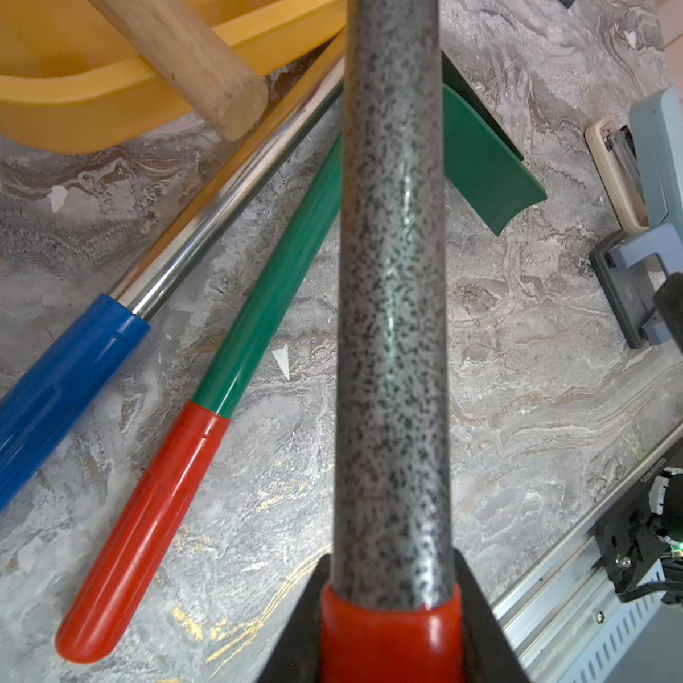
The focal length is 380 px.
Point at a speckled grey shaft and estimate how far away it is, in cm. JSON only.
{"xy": [394, 525], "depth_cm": 5.5}
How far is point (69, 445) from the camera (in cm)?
18.4
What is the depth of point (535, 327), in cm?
32.6
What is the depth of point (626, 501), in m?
0.36
